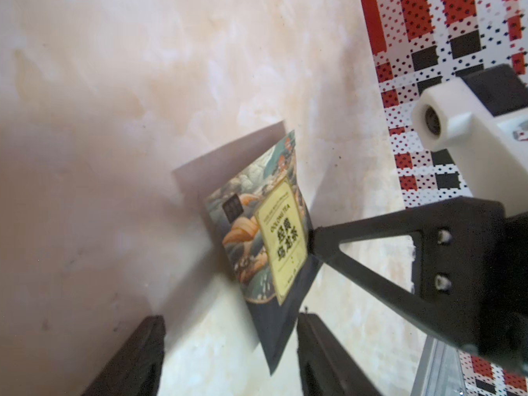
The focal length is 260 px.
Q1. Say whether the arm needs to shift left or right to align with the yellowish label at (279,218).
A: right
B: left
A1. A

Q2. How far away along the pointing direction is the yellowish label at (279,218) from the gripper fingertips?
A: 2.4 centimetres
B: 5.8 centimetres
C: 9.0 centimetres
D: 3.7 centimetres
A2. B

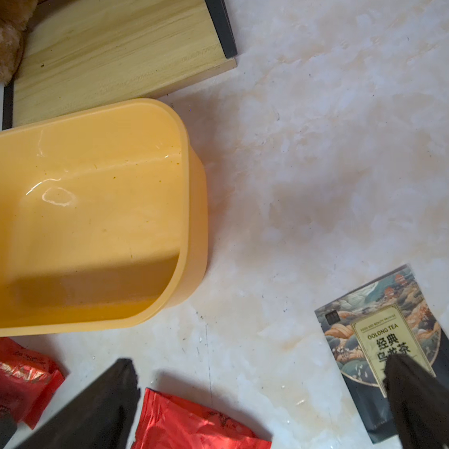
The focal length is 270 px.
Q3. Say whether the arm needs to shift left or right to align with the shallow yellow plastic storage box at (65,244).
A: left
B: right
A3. A

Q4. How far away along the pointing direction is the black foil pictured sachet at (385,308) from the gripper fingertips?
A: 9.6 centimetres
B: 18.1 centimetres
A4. A

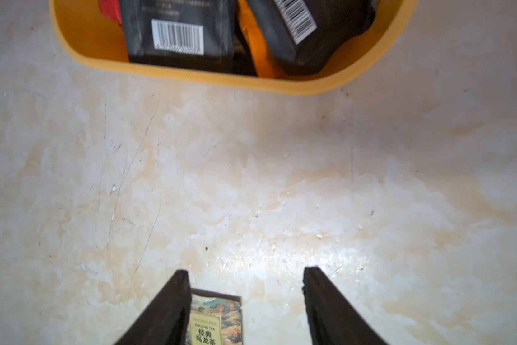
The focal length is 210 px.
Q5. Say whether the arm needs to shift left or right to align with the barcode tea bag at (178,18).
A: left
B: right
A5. A

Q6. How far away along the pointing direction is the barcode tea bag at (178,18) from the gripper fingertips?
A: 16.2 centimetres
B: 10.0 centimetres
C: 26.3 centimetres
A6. B

